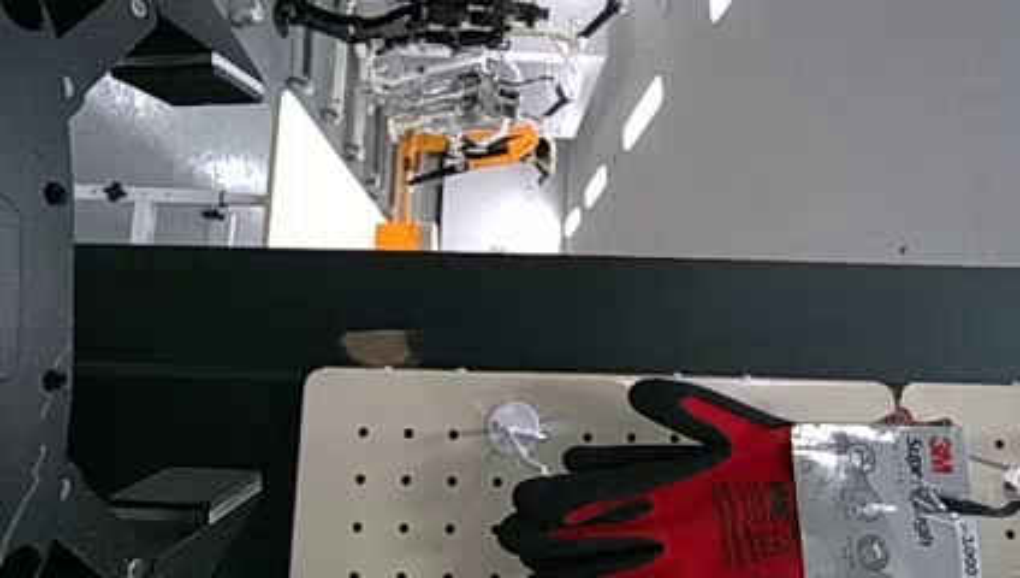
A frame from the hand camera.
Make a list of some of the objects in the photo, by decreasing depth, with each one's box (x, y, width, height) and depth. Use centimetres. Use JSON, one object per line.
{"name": "white pegboard hook", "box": [486, 402, 62, 75], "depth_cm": 33.4}
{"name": "beige pegboard", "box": [291, 368, 601, 210], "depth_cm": 33.1}
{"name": "red and black glove", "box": [498, 381, 305, 197], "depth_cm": 25.5}

